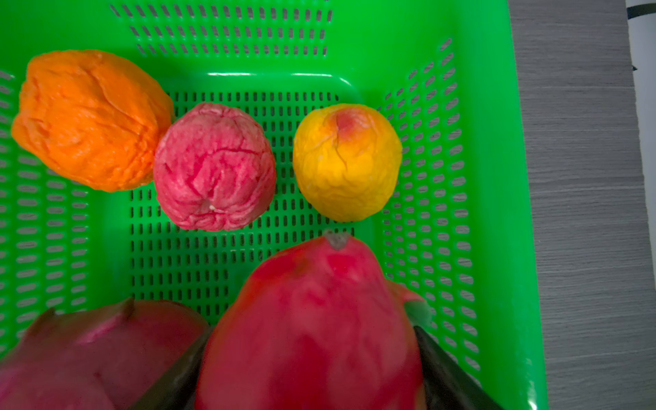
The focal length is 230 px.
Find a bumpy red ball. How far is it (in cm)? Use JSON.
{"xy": [214, 166], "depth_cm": 11.1}
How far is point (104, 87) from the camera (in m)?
0.116
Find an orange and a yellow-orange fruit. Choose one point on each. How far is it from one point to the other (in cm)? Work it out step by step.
Orange: pixel (92, 120), depth ≈ 11.1 cm
Yellow-orange fruit: pixel (347, 161), depth ≈ 11.5 cm
Difference in the image plane ≈ 12.6 cm
Depth difference = 11.5 − 11.1 = 0.4 cm
Distance = √(difference in the image plane² + depth difference²) = √(12.6² + 0.4²) = 12.6 cm
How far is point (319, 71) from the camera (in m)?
0.185
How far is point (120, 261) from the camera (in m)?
0.169
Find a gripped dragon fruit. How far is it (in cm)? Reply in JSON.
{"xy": [312, 319], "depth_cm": 6.2}
